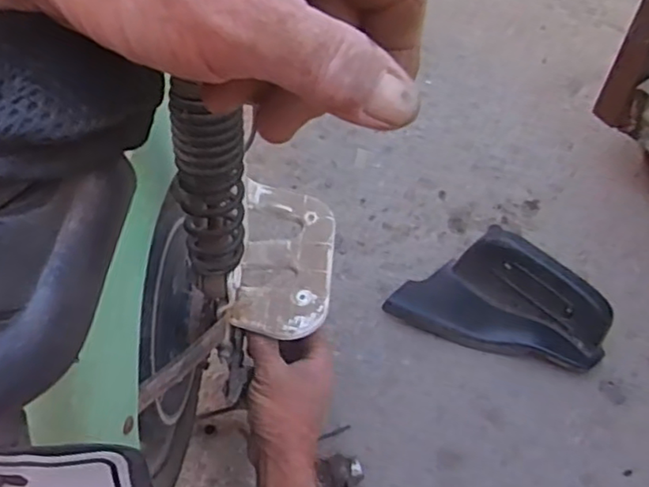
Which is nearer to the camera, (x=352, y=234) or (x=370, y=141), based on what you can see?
(x=352, y=234)

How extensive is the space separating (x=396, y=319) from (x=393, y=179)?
0.243 m

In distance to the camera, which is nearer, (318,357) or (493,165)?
(318,357)

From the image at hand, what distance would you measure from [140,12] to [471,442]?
2.179 ft

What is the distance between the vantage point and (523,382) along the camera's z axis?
2.441 ft

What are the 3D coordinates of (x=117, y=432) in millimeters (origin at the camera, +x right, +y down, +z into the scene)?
(-129, 118, 388)

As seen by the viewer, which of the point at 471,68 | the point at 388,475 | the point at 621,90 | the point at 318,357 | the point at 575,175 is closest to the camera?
the point at 318,357

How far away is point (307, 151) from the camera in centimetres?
97.0

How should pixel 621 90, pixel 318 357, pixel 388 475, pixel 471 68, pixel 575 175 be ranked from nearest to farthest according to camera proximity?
pixel 318 357 < pixel 388 475 < pixel 621 90 < pixel 575 175 < pixel 471 68

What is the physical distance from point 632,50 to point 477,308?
370 millimetres

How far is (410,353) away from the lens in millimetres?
773

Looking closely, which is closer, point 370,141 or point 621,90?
point 621,90

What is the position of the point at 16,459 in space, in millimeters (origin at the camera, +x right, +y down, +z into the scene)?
(-108, 76, 217)

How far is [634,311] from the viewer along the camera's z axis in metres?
0.810

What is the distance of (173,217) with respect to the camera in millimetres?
511

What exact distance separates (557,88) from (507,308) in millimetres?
438

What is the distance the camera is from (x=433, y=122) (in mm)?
1012

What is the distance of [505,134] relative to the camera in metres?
0.979

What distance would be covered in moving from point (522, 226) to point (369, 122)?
720mm

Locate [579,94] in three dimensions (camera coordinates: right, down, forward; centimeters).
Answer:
(40.8, -23.8, 103.1)

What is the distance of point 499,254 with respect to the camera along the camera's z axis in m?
0.777

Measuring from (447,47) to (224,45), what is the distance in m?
1.001

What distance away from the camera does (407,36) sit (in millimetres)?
218
